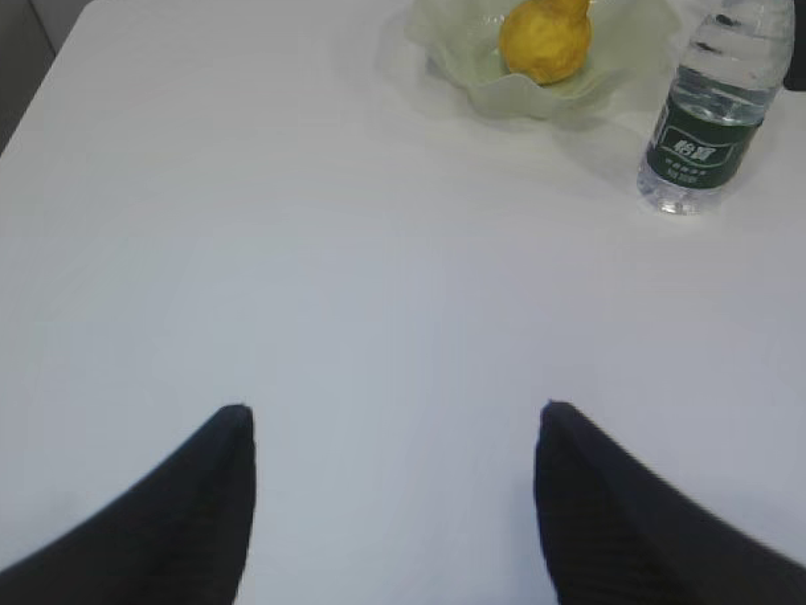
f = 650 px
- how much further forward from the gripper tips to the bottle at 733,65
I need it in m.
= 0.298
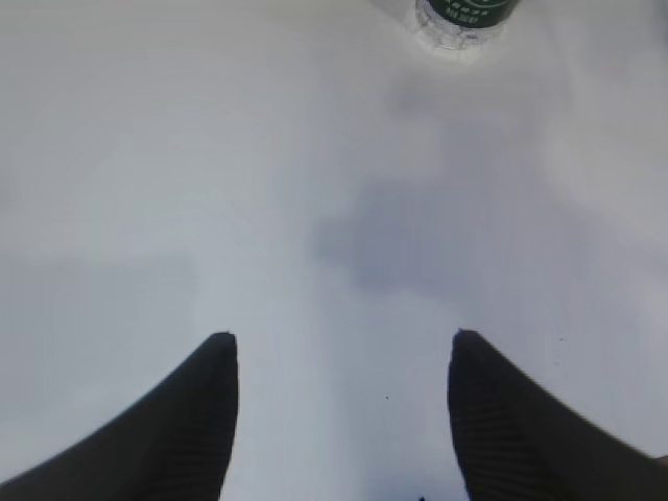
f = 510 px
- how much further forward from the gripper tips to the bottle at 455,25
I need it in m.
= 0.226
